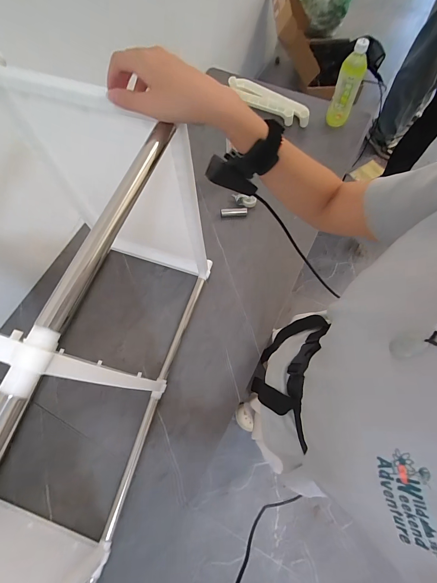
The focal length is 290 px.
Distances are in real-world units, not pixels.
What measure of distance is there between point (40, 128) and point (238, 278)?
0.490m

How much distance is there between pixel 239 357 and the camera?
66.8 centimetres

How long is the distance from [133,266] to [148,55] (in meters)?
0.511

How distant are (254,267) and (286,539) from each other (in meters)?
1.066

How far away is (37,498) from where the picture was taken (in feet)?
1.897

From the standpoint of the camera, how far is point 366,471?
207 mm

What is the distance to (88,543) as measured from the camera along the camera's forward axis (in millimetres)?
530

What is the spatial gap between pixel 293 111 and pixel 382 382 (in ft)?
3.174

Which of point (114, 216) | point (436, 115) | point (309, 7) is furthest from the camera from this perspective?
point (309, 7)

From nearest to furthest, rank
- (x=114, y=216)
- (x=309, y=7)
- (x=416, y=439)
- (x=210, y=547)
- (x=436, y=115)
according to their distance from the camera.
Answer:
(x=416, y=439), (x=114, y=216), (x=210, y=547), (x=436, y=115), (x=309, y=7)

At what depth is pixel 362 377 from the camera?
22.9 centimetres

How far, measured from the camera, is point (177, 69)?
0.287m

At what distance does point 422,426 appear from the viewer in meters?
0.177

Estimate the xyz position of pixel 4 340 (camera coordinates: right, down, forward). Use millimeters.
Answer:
(-173, 40, 232)

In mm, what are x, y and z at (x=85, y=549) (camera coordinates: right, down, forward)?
(-233, 450, 502)

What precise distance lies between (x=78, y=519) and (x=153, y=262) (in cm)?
56.3

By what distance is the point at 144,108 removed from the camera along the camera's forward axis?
0.299 m

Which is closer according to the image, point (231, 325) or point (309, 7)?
point (231, 325)

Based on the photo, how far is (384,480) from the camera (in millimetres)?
193

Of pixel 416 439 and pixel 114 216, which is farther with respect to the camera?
pixel 114 216

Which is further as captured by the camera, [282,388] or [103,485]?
[103,485]

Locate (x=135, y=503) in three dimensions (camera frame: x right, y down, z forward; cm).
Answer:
(-16.2, 41.4, 55.9)

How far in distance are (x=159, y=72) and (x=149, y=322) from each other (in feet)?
1.699
